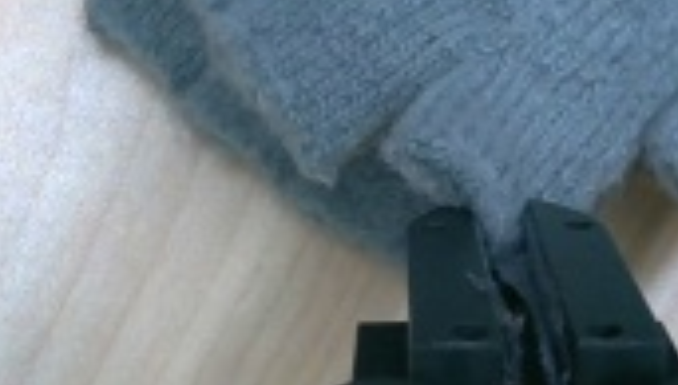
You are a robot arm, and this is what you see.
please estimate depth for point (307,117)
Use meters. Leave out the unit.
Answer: 0.127
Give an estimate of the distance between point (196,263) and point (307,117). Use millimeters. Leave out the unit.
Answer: 35
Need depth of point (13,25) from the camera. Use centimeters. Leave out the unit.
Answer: 15.5
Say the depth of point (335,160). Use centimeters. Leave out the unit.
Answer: 12.5
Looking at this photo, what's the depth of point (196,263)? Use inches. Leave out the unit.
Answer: 5.7
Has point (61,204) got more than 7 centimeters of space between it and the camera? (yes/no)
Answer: Yes.
